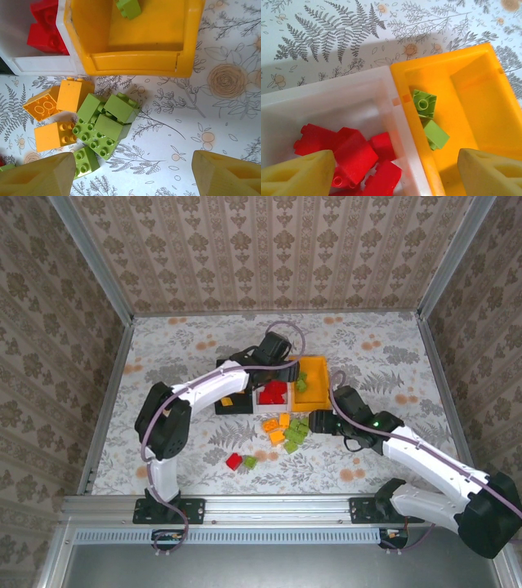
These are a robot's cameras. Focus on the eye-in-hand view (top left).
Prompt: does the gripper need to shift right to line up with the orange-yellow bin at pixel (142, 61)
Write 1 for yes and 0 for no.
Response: 1

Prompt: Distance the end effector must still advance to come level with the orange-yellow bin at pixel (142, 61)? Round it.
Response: 9 cm

